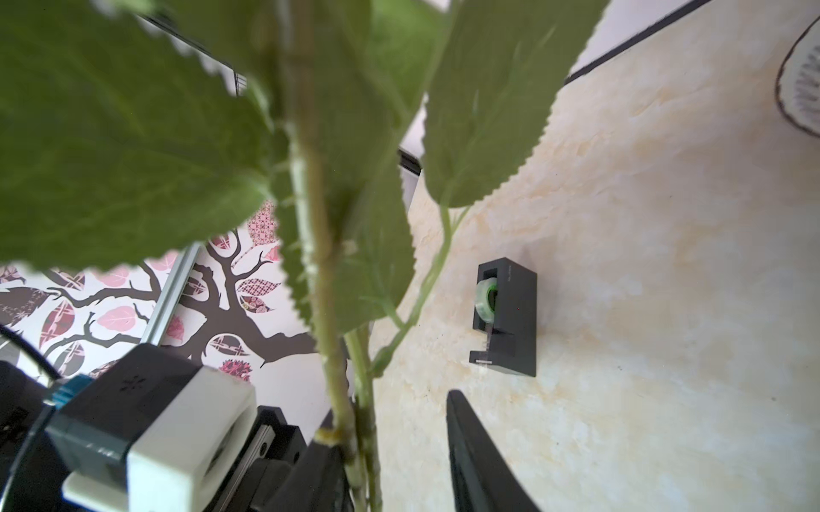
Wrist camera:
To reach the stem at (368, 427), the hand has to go left.
